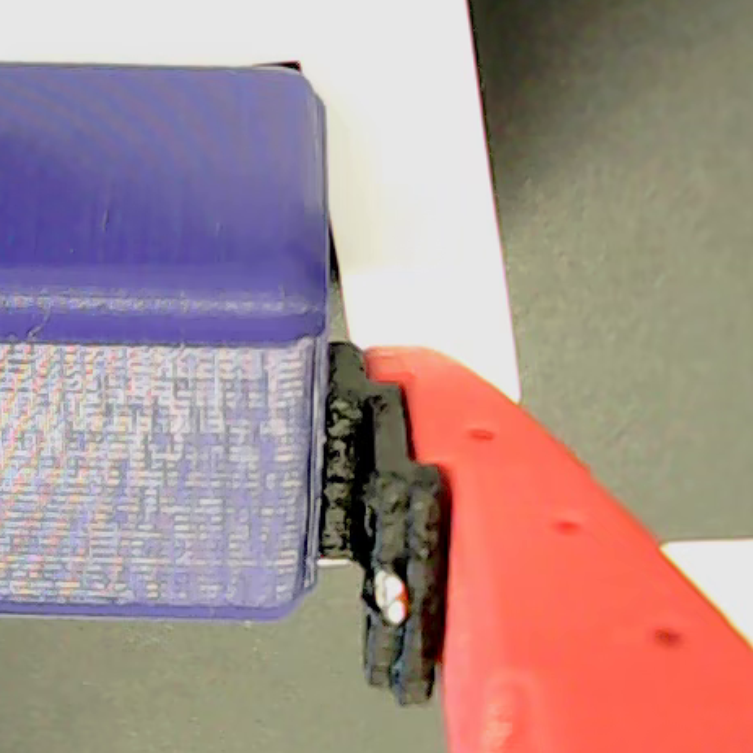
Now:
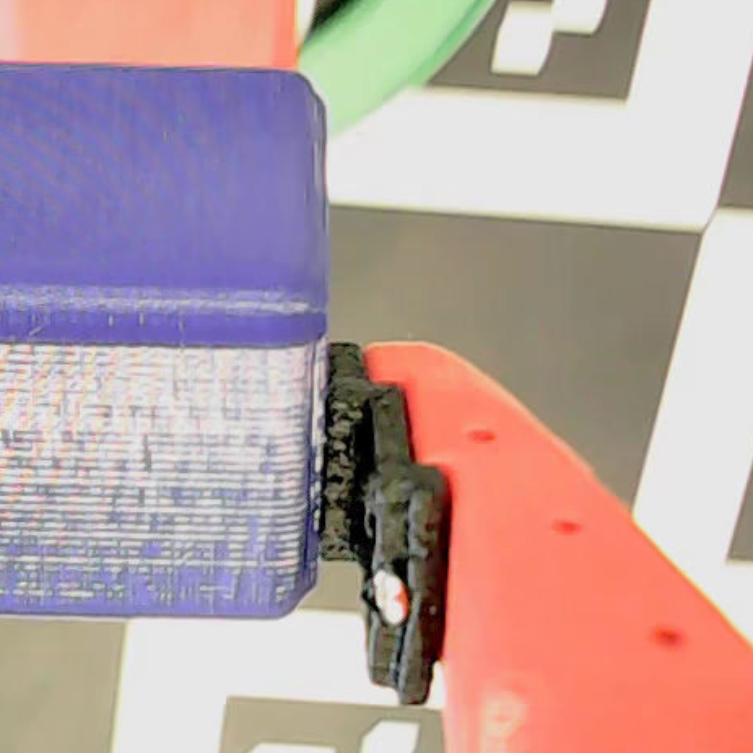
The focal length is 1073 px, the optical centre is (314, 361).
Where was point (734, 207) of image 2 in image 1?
out of view
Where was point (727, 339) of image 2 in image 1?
out of view
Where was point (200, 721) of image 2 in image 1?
out of view
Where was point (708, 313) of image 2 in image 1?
out of view
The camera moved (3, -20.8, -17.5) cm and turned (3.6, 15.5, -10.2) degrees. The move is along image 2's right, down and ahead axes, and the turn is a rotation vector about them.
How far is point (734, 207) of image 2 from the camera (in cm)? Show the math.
Match in image 1: out of view, so can't triangulate
Depth ≈ 11.3 cm
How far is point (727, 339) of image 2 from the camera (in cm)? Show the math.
Match in image 1: out of view, so can't triangulate
Depth ≈ 12.0 cm
